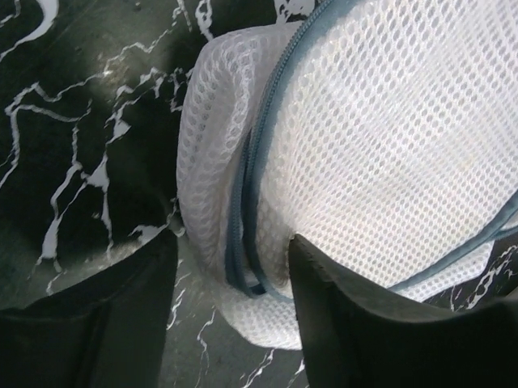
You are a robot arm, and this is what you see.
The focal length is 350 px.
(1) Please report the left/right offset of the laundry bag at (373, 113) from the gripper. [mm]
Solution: 52 millimetres to the right
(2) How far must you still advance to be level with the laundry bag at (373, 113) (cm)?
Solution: 2.3 centimetres
